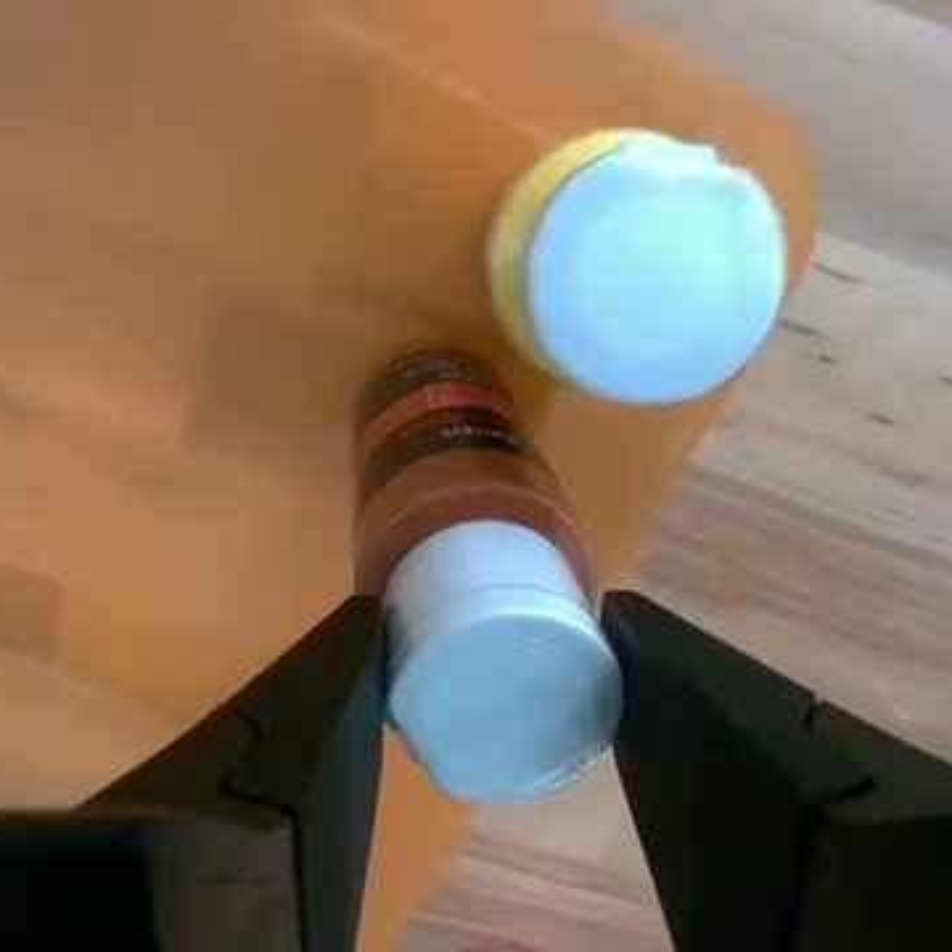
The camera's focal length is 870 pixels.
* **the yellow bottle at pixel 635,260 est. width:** 3 centimeters
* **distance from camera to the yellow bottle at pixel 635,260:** 9 centimeters
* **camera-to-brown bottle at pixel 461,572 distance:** 11 centimeters
